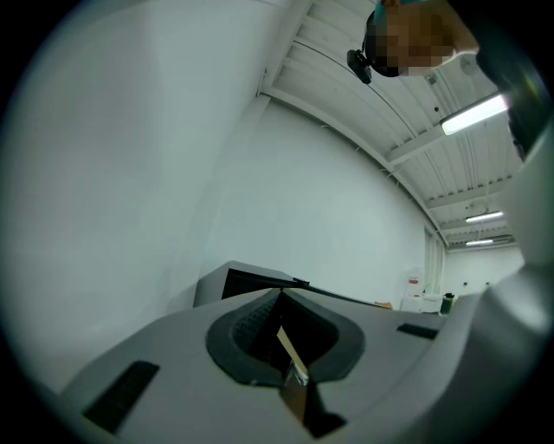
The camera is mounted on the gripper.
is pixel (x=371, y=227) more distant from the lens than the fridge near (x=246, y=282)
Yes
